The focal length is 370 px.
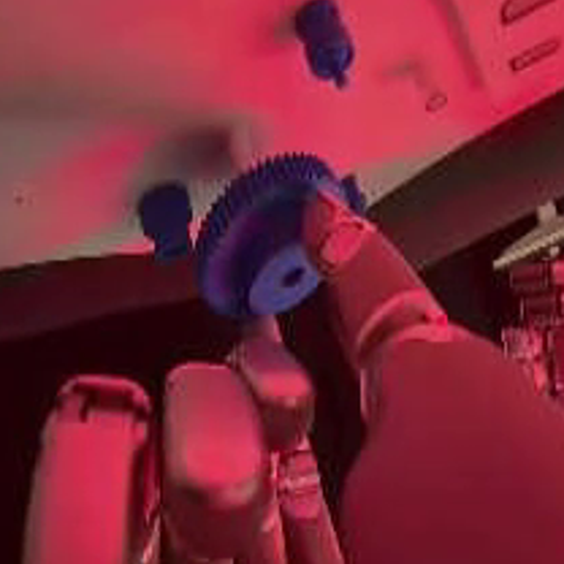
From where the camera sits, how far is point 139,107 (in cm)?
11.0

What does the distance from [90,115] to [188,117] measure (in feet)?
0.108

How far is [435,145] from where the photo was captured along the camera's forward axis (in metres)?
0.211

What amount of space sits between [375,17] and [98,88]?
85 millimetres

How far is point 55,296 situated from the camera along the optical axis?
20.3 centimetres

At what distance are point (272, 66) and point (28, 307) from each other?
176 mm

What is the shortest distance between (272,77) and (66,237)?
0.096 m

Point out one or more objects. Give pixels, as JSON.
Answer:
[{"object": "gear", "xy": [264, 234]}]

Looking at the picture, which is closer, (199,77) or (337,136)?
(199,77)

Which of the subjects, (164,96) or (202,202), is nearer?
(164,96)

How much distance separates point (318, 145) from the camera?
0.565 ft

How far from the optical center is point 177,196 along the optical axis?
15.1 cm

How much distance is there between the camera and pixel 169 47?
3.78 inches

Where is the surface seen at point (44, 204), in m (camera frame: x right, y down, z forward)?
(-0.086, -0.026, 0.122)

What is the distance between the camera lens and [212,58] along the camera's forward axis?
0.106 metres

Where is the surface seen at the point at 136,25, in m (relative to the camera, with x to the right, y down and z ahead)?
(-0.038, -0.053, 0.086)

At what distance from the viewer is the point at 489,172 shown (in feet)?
0.944

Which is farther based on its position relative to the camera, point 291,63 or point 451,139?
point 451,139
